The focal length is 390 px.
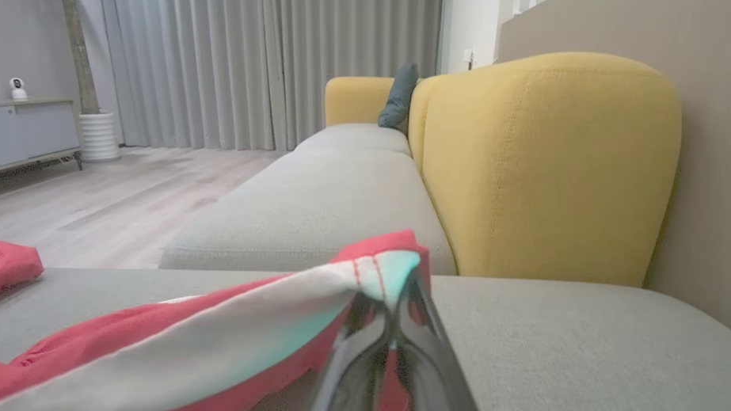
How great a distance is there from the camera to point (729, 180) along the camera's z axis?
510 mm

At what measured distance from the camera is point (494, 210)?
63.1 centimetres

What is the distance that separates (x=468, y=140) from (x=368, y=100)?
223.9 centimetres

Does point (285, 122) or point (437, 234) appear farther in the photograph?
point (285, 122)

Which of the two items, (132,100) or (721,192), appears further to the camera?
(132,100)

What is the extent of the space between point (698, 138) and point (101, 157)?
380.3 cm

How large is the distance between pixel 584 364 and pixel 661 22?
2.208 ft

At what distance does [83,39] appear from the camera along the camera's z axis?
10.596ft

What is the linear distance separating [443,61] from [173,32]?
2.44 metres

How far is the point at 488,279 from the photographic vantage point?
52.8cm

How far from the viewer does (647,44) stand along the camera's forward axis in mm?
724

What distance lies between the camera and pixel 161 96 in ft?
12.88

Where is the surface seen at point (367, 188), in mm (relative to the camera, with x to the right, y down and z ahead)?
(7, -44, 1029)

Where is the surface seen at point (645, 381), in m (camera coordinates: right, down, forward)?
(0.250, 0.156, 0.316)

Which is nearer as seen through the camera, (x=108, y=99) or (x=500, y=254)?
(x=500, y=254)

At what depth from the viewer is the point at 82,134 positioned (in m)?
3.17

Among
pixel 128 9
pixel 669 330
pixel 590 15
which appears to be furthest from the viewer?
pixel 128 9

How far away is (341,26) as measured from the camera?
371.9 centimetres

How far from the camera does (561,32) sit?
3.709 feet

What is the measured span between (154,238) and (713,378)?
180.9 cm

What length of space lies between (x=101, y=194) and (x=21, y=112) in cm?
76.3

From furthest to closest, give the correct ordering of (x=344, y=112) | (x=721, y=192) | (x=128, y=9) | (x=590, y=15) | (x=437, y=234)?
1. (x=128, y=9)
2. (x=344, y=112)
3. (x=590, y=15)
4. (x=437, y=234)
5. (x=721, y=192)

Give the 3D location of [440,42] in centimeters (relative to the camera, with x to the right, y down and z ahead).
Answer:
(67.5, -144.9, 360.3)
